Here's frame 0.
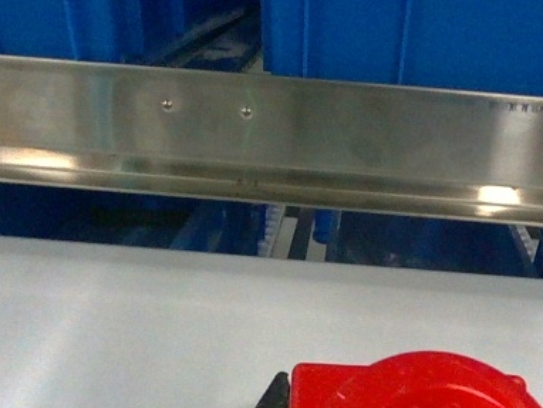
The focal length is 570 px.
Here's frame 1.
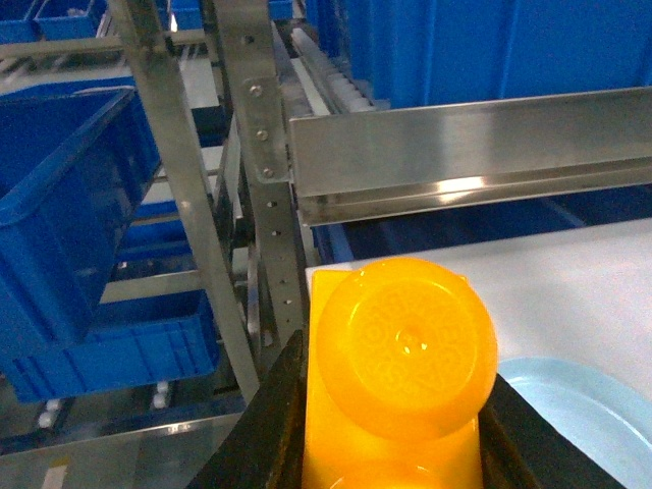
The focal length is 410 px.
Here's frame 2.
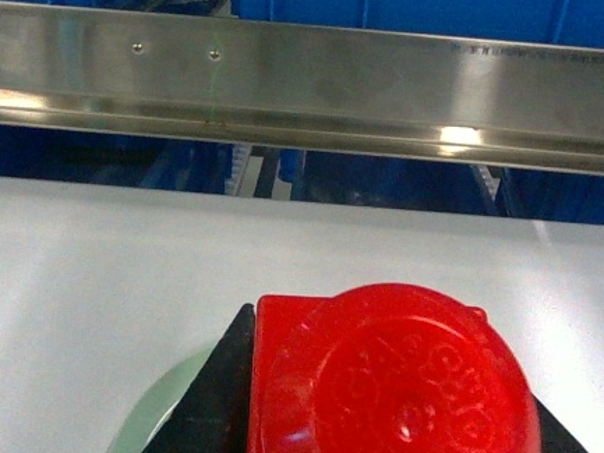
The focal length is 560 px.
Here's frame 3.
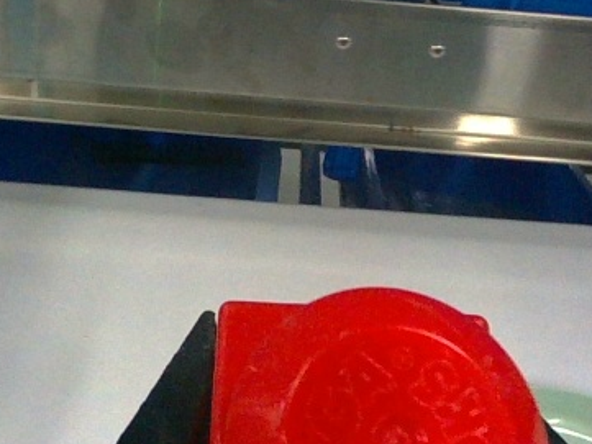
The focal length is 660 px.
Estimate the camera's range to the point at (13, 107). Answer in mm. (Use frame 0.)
440 mm
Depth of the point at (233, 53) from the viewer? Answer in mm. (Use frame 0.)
467 mm
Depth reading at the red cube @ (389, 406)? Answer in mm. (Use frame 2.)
62 mm
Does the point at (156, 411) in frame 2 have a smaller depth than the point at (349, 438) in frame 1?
No
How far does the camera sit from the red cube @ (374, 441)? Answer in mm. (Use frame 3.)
64 mm
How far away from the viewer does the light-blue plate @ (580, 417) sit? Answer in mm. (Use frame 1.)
319 mm
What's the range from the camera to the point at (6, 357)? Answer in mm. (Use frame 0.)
430 mm
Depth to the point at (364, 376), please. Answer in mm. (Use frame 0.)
72 mm
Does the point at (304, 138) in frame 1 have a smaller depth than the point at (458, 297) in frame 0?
Yes
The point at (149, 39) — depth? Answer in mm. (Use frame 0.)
451 mm
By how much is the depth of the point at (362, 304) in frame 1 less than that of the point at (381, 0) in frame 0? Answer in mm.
310 mm
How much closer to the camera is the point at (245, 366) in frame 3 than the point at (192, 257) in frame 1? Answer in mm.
510 mm
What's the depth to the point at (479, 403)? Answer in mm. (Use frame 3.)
64 mm
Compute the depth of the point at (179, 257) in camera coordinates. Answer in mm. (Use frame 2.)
457 mm
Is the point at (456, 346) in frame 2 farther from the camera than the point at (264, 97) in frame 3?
No
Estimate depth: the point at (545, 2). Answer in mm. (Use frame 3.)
391 mm
